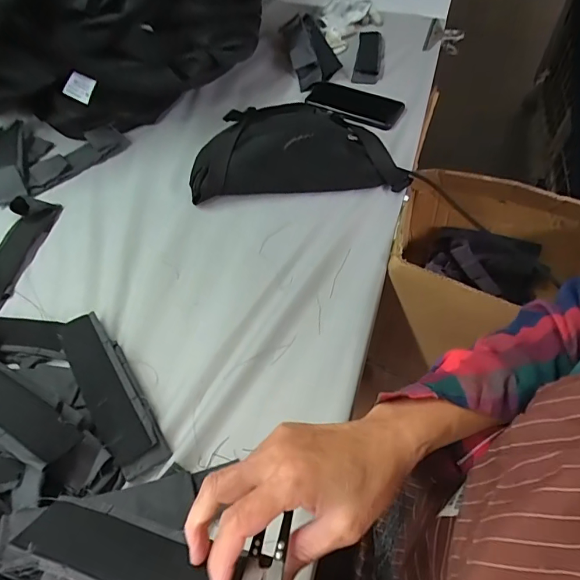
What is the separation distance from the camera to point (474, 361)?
0.329 m

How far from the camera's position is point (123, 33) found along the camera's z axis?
0.577 m

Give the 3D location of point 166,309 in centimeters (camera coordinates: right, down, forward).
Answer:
(-15.1, 2.4, 51.7)

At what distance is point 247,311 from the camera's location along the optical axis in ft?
1.684

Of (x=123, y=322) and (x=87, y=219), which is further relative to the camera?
(x=87, y=219)

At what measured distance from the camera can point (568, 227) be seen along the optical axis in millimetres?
920

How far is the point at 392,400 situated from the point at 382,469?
0.185 ft

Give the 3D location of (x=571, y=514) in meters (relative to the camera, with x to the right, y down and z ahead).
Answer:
(0.123, 0.098, 0.187)

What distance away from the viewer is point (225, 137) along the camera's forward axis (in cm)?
59.5

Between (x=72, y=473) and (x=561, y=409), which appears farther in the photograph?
(x=72, y=473)

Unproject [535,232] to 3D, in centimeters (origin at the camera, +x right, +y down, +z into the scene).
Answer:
(57.3, -13.5, 99.3)

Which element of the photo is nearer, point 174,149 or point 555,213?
point 174,149

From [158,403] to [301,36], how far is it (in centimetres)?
68.1

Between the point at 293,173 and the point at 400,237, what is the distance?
0.180 meters

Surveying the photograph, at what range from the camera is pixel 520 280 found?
3.377 feet

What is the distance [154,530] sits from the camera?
0.290 meters

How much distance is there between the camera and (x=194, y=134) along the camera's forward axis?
2.136 ft

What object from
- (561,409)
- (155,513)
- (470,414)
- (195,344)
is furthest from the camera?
(195,344)

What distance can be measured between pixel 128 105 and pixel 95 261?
11.18 inches

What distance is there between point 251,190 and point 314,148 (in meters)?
0.108

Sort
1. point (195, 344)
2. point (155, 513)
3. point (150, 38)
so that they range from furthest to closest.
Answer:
point (150, 38), point (195, 344), point (155, 513)

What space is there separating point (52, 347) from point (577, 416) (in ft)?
1.611

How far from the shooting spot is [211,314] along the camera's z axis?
0.513m
